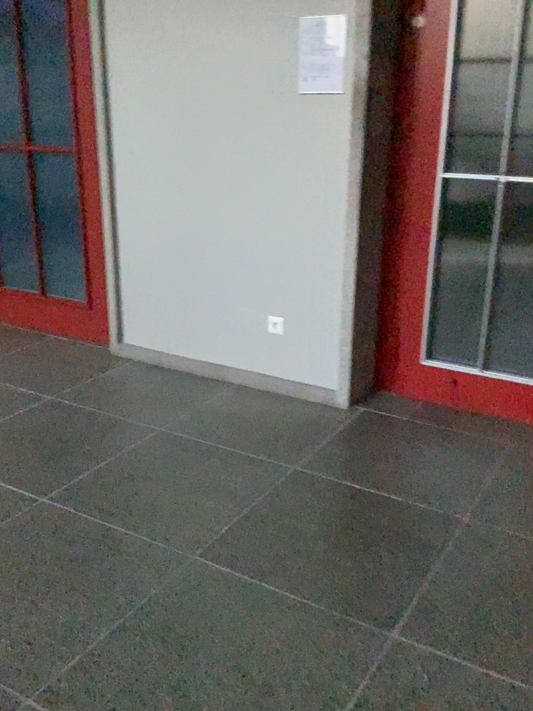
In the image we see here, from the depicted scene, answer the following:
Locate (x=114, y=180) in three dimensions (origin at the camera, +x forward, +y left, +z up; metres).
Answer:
(3.82, 0.80, 0.92)

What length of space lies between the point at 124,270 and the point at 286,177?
3.70 feet

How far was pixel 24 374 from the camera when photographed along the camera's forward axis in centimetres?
381

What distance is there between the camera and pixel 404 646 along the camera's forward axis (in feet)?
6.52

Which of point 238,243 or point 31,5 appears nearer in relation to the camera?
point 238,243

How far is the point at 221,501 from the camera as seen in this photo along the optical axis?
266 cm

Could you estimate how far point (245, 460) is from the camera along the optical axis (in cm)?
296

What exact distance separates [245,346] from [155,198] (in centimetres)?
89

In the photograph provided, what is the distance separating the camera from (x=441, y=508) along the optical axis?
2636 mm

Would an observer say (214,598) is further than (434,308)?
No

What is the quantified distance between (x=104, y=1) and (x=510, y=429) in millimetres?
2799

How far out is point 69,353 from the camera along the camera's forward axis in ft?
13.5

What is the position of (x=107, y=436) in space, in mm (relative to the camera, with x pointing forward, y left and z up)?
(3139, 684, -347)

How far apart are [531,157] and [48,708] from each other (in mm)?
2641

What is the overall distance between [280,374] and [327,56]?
1.49 metres

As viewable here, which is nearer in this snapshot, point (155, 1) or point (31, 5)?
point (155, 1)

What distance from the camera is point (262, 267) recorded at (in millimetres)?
3528

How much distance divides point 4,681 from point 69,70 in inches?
121

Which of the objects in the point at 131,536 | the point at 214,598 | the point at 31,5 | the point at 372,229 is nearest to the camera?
the point at 214,598

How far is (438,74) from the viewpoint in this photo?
3079 millimetres

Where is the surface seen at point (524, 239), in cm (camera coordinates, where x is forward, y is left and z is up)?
(312, -109, 49)

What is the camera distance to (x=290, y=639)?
2.00 meters

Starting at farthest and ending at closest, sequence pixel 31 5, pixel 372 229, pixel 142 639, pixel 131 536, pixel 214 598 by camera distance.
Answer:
pixel 31 5 → pixel 372 229 → pixel 131 536 → pixel 214 598 → pixel 142 639
